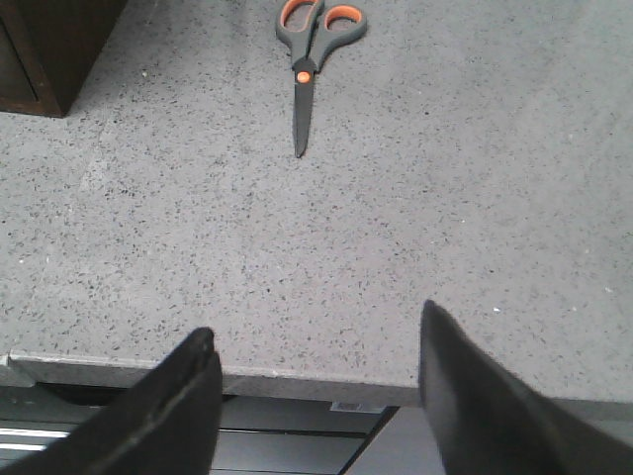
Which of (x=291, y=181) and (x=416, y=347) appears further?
(x=291, y=181)

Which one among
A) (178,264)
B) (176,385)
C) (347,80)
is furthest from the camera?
(347,80)

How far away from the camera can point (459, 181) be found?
1.139ft

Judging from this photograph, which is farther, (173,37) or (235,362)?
(173,37)

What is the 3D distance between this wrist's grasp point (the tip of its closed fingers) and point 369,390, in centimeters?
16.1

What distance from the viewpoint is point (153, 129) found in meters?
0.35

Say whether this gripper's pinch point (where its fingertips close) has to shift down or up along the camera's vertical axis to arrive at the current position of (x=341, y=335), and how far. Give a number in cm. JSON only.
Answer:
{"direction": "down", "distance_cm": 2.9}

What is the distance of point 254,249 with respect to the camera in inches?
11.75

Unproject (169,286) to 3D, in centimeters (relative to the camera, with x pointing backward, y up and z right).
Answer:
(-27.9, -3.5, -8.2)

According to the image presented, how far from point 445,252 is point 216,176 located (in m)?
0.16

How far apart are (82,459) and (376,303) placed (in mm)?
232

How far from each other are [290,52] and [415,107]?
0.12 meters

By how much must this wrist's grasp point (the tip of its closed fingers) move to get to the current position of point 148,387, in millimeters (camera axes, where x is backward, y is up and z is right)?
(32, 4, -32)

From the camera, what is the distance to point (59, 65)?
32.9cm

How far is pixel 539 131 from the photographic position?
1.265 feet

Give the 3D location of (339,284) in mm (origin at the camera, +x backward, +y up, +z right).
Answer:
(-291, -35, 16)

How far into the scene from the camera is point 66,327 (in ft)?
0.85

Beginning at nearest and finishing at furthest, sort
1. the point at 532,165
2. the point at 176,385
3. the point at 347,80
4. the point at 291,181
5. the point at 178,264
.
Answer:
the point at 176,385, the point at 178,264, the point at 291,181, the point at 532,165, the point at 347,80

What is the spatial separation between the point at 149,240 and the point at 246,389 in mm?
105

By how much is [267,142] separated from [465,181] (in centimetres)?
14.4

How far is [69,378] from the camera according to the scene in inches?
10.43

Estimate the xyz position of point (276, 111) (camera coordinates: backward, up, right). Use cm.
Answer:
(-37.1, 8.7, -2.8)

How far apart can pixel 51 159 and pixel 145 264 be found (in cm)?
10.6

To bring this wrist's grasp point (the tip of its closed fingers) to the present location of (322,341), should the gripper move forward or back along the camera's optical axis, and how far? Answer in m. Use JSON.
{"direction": "forward", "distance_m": 0.153}

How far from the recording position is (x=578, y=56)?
1.473 feet

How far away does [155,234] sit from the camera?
0.30 metres

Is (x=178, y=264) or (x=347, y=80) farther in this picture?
(x=347, y=80)
